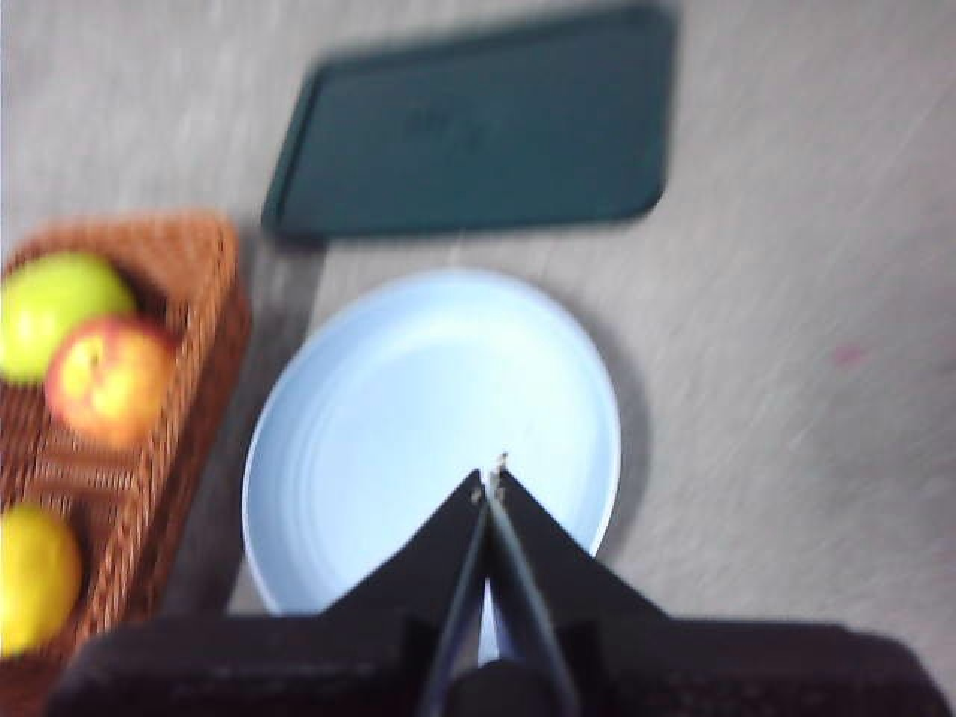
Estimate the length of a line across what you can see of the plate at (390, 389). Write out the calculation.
Actual size ≈ 19.3 cm
Edges: (245, 468), (615, 391)
Size in pixels = √((615 - 245)² + (468 - 391)²) = 378 px
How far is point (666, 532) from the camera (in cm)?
29.7
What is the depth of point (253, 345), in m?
0.43
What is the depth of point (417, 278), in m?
0.40
